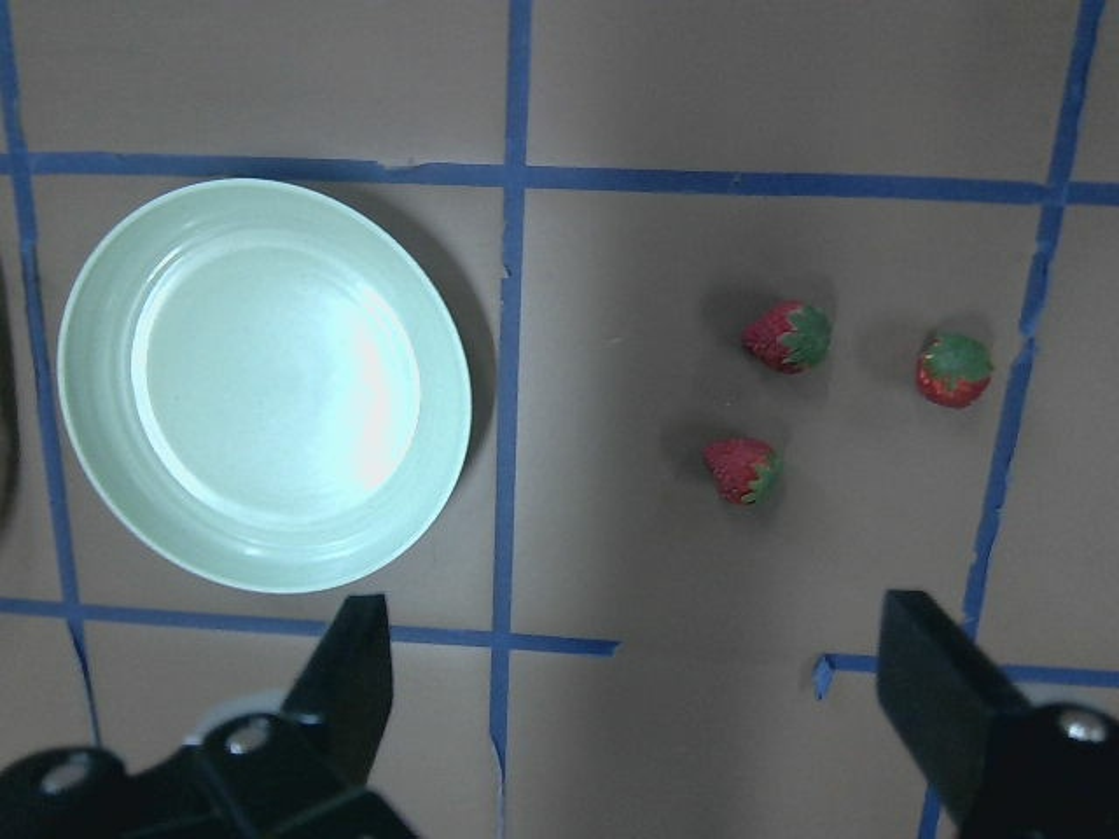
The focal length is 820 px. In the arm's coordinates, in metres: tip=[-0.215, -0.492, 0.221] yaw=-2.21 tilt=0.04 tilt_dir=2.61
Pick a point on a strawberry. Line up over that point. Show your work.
Strawberry: at (743, 464)
Spot straight below the gripper: (605, 377)
Offset right in the picture: about 0.062 m
Offset up in the picture: about -0.035 m
Picture right, in the arm's axes = (cos(yaw), sin(yaw)) = (cos(-2.21), sin(-2.21)) = (-0.597, -0.803)
Picture up, in the arm's axes = (-sin(yaw), cos(yaw)) = (0.803, -0.597)
Move = offset right * picture right + offset up * picture up = 0.062 * (-0.597, -0.803) + (-0.035) * (0.803, -0.597) = (-0.065, -0.029) m
Target = tip + move = (-0.215, -0.492) + (-0.065, -0.029) = (-0.280, -0.521) m
Length of the move = sqrt((-0.065)^2 + (-0.029)^2) = 0.071 m
Lined up before the move (within 0.02 m)? 0.071 >= 0.02, so no
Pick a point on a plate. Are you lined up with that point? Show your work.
Plate: at (266, 383)
Spot straight below the gripper: (605, 377)
Offset right in the picture: about -0.164 m
Offset up in the picture: about -0.001 m
Picture right, in the arm's axes = (cos(yaw), sin(yaw)) = (cos(-2.21), sin(-2.21)) = (-0.597, -0.803)
Picture up, in the arm's axes = (-sin(yaw), cos(yaw)) = (0.803, -0.597)
Move = offset right * picture right + offset up * picture up = -0.164 * (-0.597, -0.803) + (-0.001) * (0.803, -0.597) = (0.097, 0.132) m
Target = tip + move = (-0.215, -0.492) + (0.097, 0.132) = (-0.118, -0.360) m
Length of the move = sqrt(0.097^2 + 0.132^2) = 0.164 m
Lined up (within 0.02 m)? 0.164 >= 0.02, so no
